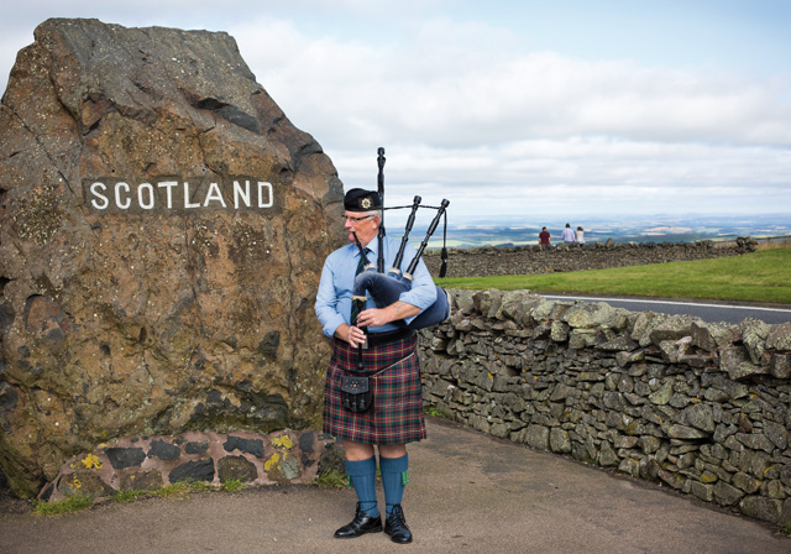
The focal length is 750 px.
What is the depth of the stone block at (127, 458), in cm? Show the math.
Opposite edges: (105, 454), (145, 454)
Physical span ≈ 32.7 cm
Apparent span = 145 - 105 = 40 px
Distance = focal length · physical span / apparent span = 750 · 32.7 / 40 = 613.1 cm
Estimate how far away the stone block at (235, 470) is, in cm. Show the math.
Opposite edges: (217, 469), (256, 469)
Physical span ≈ 33.4 cm
Apparent span = 256 - 217 = 39 px
Distance = focal length · physical span / apparent span = 750 · 33.4 / 39 = 642.3 cm
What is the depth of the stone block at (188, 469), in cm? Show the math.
Opposite edges: (169, 473), (214, 471)
Physical span ≈ 37.9 cm
Apparent span = √((214 - 169)² + (473 - 471)²) = 45 px
Distance = focal length · physical span / apparent span = 750 · 37.9 / 45 = 631.7 cm
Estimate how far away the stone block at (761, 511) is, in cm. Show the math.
Opposite edges: (739, 502), (782, 512)
Physical span ≈ 36.8 cm
Apparent span = √((782 - 739)² + (512 - 502)²) = 44 px
Distance = focal length · physical span / apparent span = 750 · 36.8 / 44 = 627.3 cm
